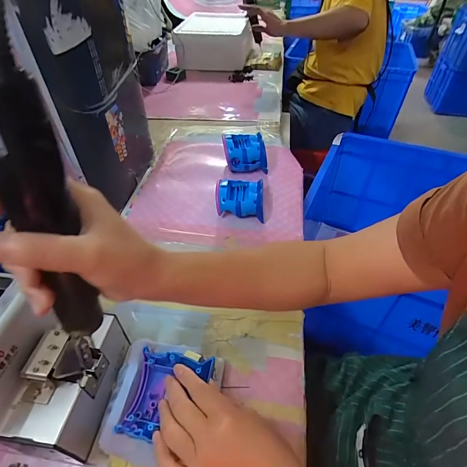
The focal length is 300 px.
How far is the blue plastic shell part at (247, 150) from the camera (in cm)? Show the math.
Edge pixels: (224, 152), (266, 152)
True span: about 8.8 cm
Span in pixels = 266 - 224 = 42 px
Depth = focal length * true span / span in pixels = 300 * 8.8 / 42 = 62.9 cm
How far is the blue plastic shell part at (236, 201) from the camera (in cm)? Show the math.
Edge pixels: (215, 201), (263, 201)
True span: about 8.6 cm
Span in pixels = 263 - 215 = 48 px
Depth = focal length * true span / span in pixels = 300 * 8.6 / 48 = 53.8 cm
